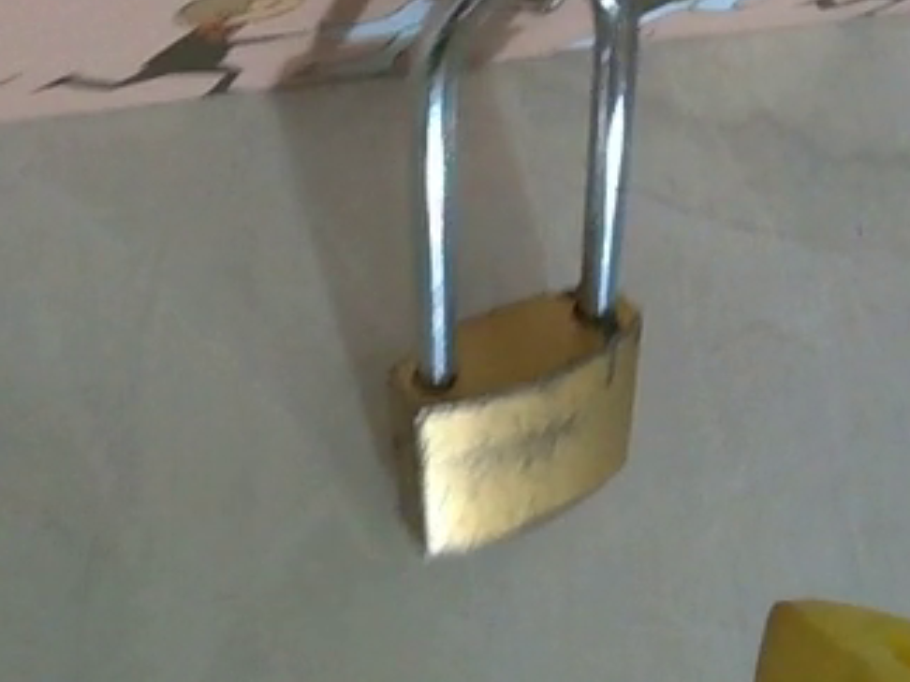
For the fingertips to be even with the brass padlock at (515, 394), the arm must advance 3.4 cm.
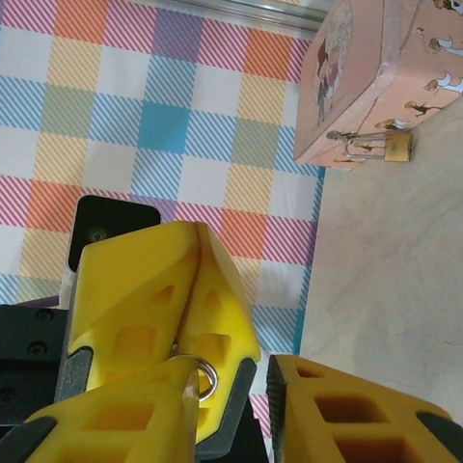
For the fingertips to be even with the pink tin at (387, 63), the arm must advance 29.2 cm.
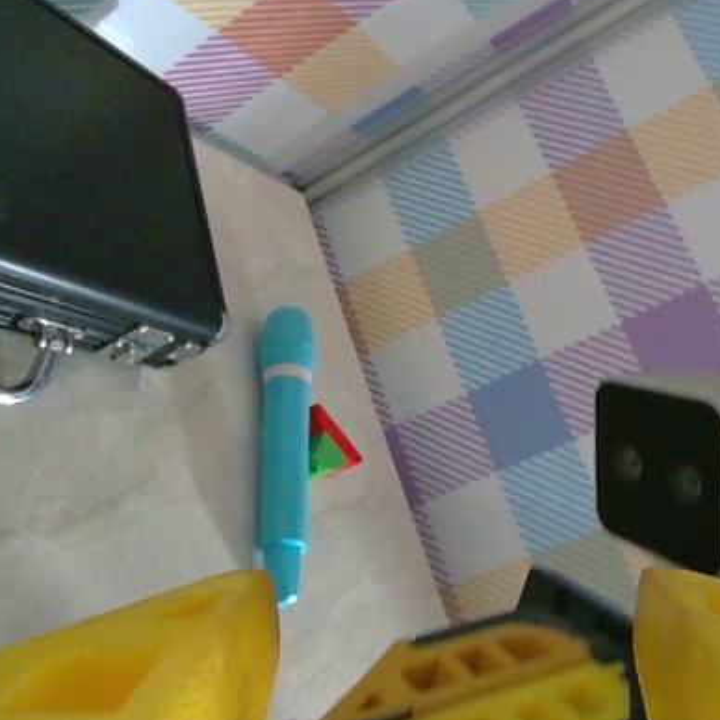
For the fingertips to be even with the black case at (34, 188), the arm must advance 28.3 cm.
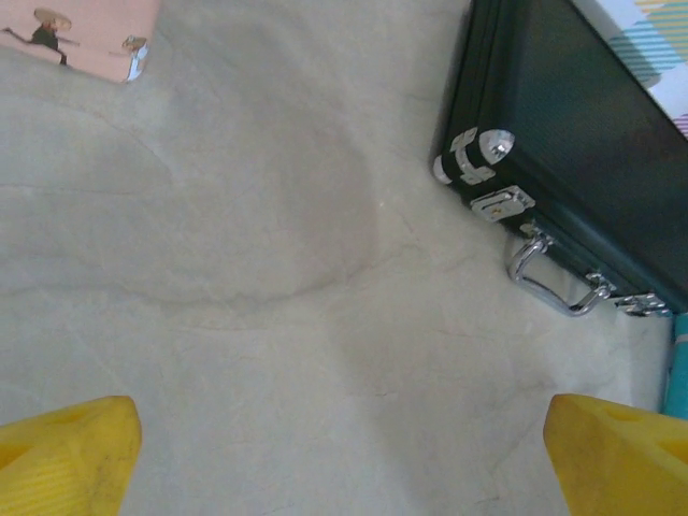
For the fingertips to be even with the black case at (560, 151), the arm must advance 23.5 cm.
